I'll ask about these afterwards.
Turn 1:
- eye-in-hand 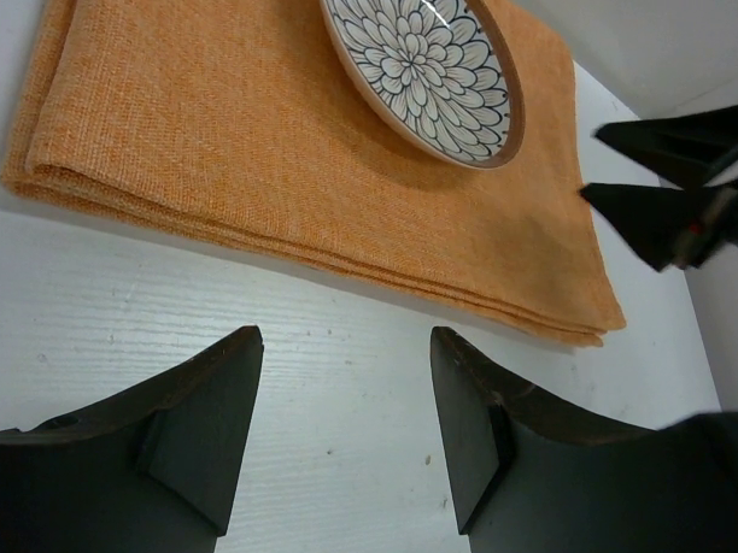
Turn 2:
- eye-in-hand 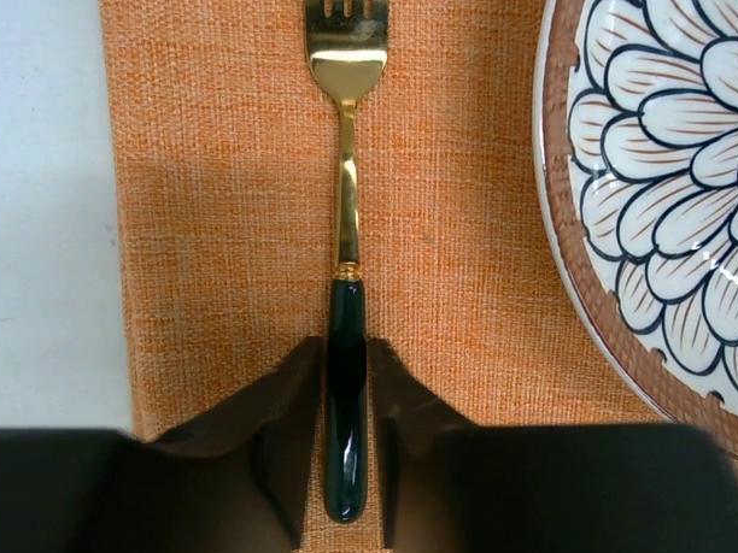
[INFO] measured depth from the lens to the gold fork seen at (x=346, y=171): 0.138 metres.
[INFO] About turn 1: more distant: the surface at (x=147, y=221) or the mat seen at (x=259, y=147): The mat seen at (x=259, y=147).
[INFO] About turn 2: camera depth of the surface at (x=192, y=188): 0.133 metres.
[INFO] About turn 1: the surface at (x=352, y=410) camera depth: 0.254 metres.
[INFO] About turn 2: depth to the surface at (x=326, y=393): 0.148 metres.
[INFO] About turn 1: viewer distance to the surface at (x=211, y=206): 0.206 metres.
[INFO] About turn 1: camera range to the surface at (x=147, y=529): 0.071 metres.
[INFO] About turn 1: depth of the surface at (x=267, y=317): 0.239 metres.
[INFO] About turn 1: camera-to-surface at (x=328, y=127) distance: 0.292 metres.
